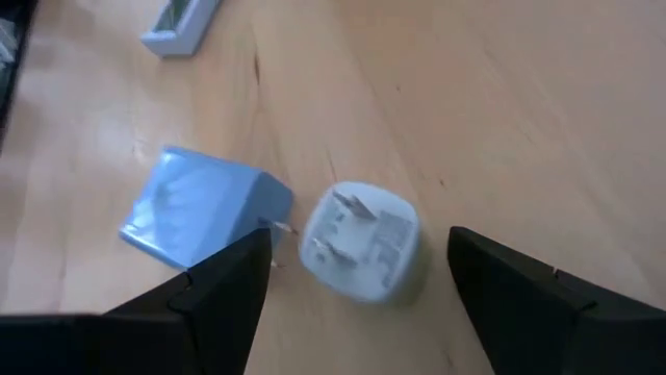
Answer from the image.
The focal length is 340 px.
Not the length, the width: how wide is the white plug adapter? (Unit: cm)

3.1 cm

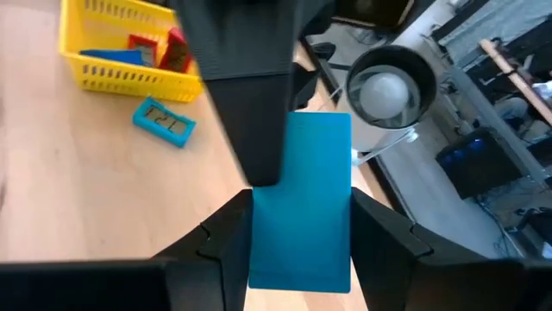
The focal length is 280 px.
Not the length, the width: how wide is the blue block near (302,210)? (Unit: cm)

3.1 cm

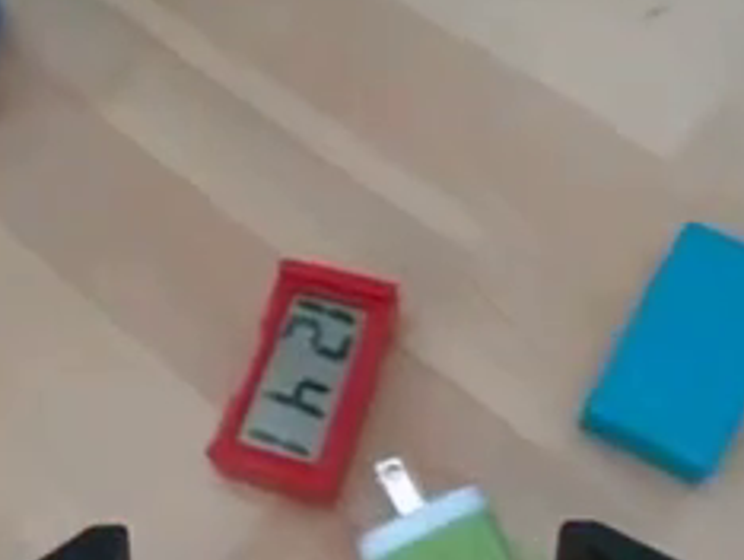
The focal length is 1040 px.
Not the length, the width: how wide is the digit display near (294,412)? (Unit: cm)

2.2 cm

